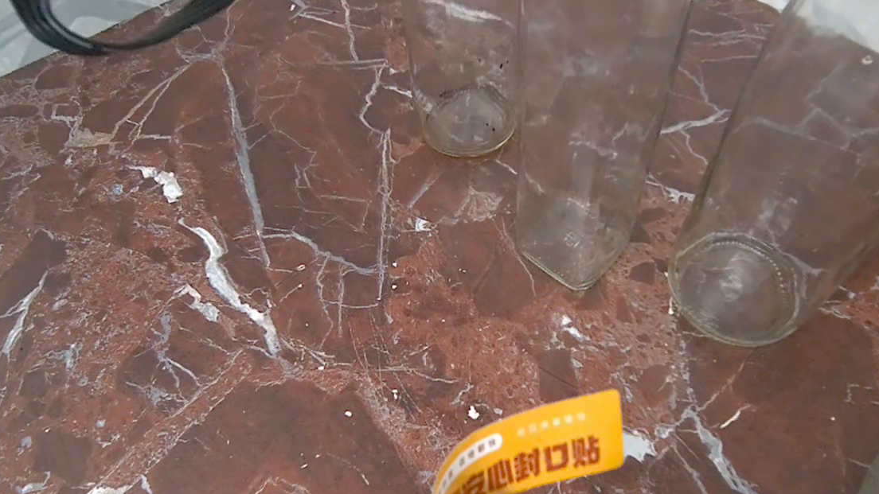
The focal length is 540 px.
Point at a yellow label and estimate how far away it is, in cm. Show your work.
Pixel: (552, 443)
Opposite edges: (507, 417), (538, 486)
Span in the image = sqrt((538 - 507)^2 + (486 - 417)^2) = 76 px
Real span ≈ 1.7 cm
Distance from the camera = focal length * real span / span in the image = 540 * 1.7 / 76 = 12.1 cm
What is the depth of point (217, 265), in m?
0.337
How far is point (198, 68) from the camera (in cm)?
45.0
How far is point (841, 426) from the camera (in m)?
0.263
